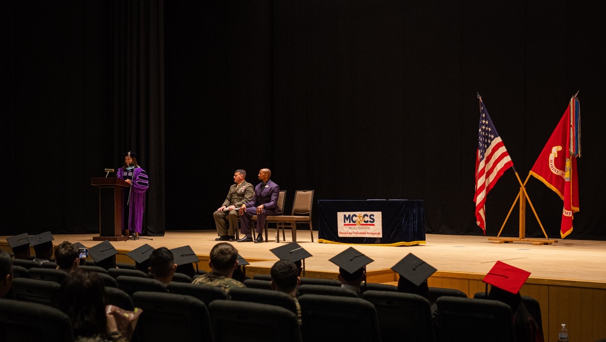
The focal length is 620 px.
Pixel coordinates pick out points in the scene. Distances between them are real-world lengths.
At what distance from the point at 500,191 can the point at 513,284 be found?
25.1ft

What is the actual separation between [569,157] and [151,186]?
6.58m

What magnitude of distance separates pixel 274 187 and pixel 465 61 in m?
3.98

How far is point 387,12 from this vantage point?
11.1 m

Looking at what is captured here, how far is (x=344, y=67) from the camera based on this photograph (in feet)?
38.0

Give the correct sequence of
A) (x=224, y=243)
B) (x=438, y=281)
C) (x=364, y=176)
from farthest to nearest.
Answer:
(x=364, y=176), (x=438, y=281), (x=224, y=243)

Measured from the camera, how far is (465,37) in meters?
10.4

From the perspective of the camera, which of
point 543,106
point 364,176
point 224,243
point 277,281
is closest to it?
point 277,281

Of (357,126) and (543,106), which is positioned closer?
(543,106)

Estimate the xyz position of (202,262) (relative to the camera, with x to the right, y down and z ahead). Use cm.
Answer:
(-104, 95, 648)

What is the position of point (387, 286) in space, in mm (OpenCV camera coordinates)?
(477, 646, 3494)

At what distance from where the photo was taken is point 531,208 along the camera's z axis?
31.0 ft

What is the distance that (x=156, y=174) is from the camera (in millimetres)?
10680

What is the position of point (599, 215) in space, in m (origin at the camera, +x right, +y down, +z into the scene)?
(4.35, 0.65, 9.14)

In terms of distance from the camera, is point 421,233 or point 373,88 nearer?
point 421,233

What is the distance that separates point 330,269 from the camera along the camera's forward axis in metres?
5.31

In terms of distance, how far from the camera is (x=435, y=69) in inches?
419

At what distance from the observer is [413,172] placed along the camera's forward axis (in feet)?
35.7

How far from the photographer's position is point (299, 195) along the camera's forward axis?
958cm

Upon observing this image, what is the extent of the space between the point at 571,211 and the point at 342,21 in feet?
17.7

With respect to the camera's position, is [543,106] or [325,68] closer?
[543,106]

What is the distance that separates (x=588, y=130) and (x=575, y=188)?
1113 mm

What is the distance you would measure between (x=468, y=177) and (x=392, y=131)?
1610 mm
